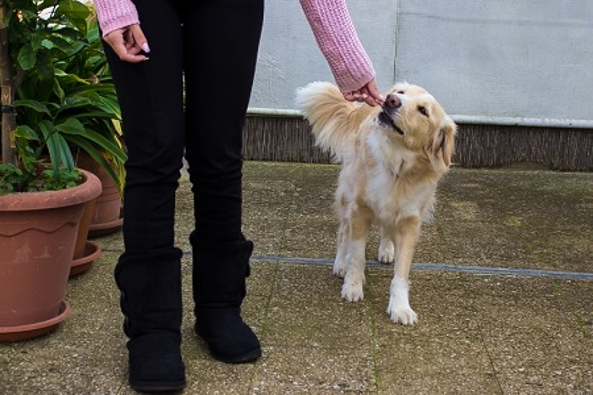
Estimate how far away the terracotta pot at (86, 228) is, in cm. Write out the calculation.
Edge pixels: (90, 199), (77, 259)
Real size ≈ 24.8 cm
Apparent size = √((90 − 77)² + (259 − 199)²) = 61 px
Focal length ≈ 770 px
Distance = focal length × real size / apparent size = 770 × 24.8 / 61 = 313.0 cm
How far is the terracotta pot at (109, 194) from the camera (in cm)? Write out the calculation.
Edge pixels: (84, 152), (99, 236)
Real size ≈ 40.4 cm
Apparent size = √((99 − 84)² + (236 − 152)²) = 85 px
Distance = focal length × real size / apparent size = 770 × 40.4 / 85 = 366.0 cm
